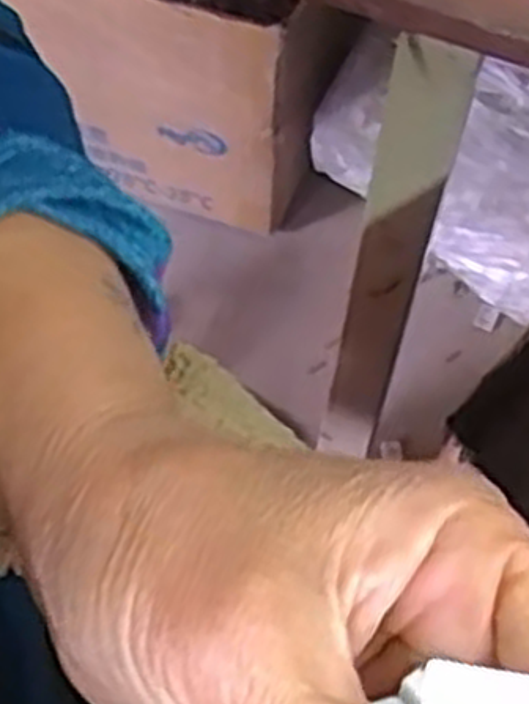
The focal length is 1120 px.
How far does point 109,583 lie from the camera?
0.20m

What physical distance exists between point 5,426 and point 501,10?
256 mm

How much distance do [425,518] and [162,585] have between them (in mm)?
48

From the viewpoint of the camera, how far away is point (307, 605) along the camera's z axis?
0.20m

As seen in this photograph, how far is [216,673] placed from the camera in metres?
0.19

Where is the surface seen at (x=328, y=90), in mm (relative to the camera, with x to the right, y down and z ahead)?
(64, -263, 1104)

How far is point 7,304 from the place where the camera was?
27.1 cm

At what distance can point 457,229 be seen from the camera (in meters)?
1.09

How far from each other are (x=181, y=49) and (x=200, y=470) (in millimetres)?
841

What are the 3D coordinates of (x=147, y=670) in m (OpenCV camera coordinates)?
(-0.019, 0.053, 0.198)

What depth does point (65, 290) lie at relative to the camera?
272 millimetres

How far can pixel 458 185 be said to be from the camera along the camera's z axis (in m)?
1.04

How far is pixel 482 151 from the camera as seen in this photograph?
1.04 m

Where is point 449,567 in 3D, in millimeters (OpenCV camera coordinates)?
(34, 39, 204)

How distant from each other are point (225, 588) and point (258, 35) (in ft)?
2.67

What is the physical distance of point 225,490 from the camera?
21.4cm
